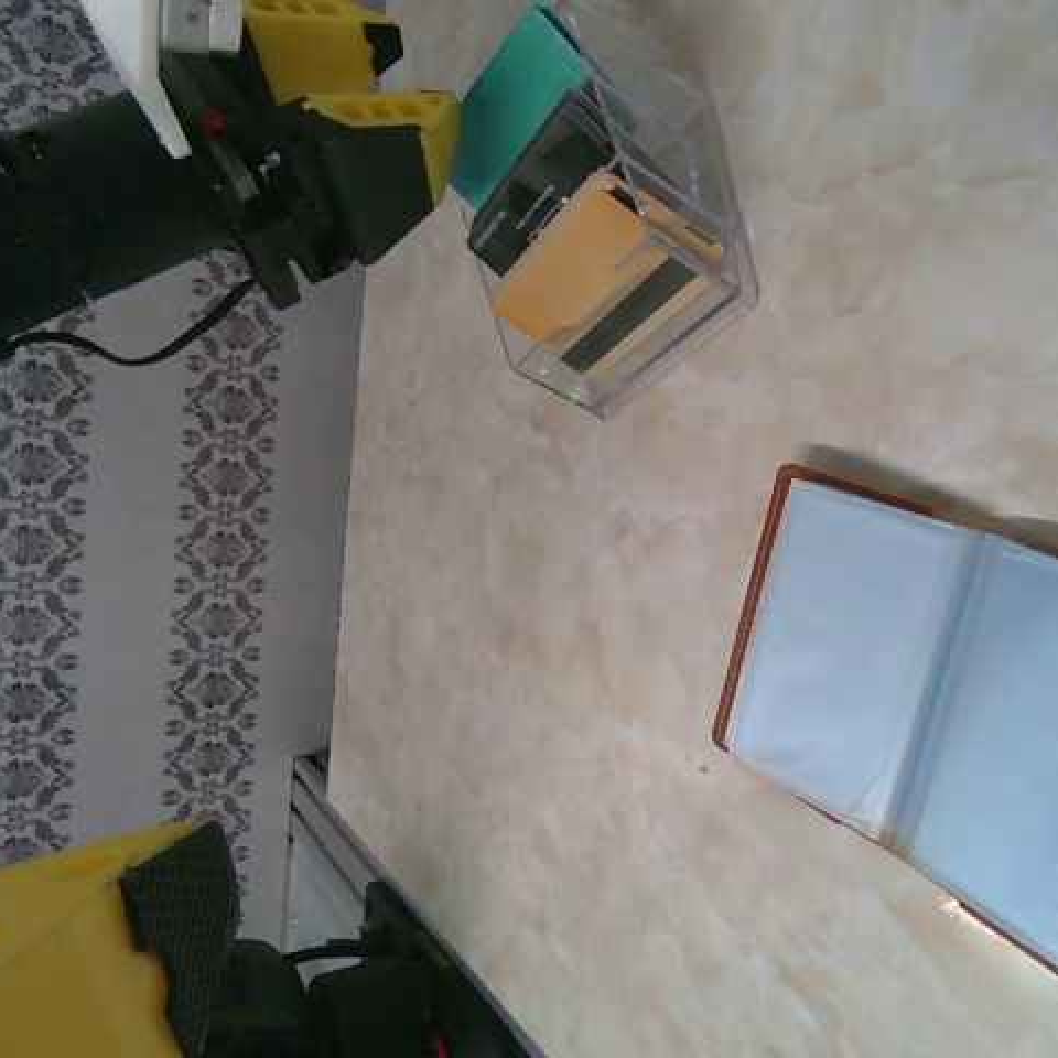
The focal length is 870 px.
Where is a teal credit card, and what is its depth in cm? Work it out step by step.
Pixel: (541, 65)
Opposite edges: (476, 80), (536, 129)
Apparent size = sqrt((536 - 476)^2 + (129 - 80)^2) = 77 px
Real size: about 3.0 cm
Depth = focal length * real size / apparent size = 870 * 3.0 / 77 = 33.9 cm
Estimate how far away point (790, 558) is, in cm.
27.7
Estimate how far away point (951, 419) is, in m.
0.25
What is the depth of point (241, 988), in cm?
43.9
